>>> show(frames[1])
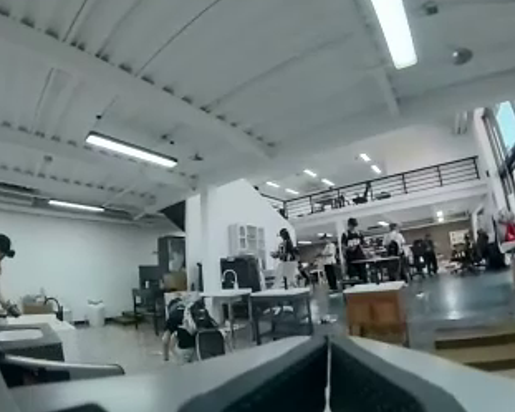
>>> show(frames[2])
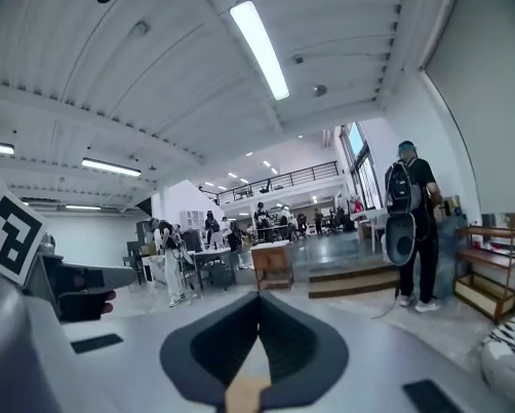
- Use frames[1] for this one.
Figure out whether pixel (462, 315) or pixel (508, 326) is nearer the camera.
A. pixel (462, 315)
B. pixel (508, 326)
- B
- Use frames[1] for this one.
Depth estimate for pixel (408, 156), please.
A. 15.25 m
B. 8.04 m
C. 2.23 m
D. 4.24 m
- D
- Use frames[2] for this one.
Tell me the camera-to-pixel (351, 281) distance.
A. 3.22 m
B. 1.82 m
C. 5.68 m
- B
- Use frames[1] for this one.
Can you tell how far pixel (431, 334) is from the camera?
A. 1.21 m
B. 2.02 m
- B
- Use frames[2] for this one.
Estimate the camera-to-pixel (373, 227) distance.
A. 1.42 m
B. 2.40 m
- B
